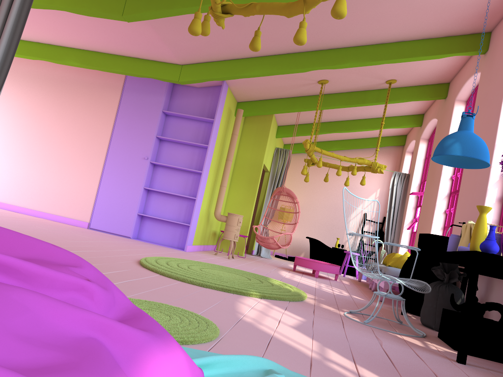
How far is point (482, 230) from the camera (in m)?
3.462
